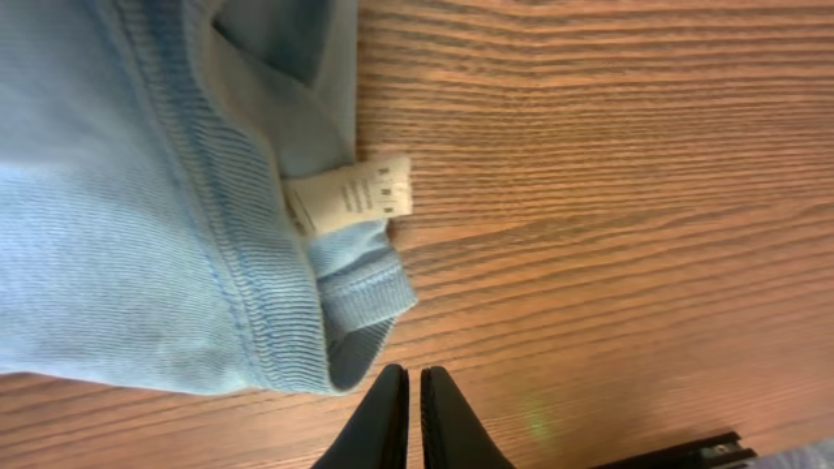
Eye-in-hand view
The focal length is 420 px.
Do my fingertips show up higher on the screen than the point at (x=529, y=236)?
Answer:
no
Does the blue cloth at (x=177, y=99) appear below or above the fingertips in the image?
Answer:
above
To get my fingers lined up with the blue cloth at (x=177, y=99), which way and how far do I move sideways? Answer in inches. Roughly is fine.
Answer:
2 inches left
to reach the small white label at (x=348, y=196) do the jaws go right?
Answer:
no
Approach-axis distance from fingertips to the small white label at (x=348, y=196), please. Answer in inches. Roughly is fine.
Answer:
around 2 inches
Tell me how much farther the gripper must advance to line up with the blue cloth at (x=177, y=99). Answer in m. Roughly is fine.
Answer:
around 0.03 metres
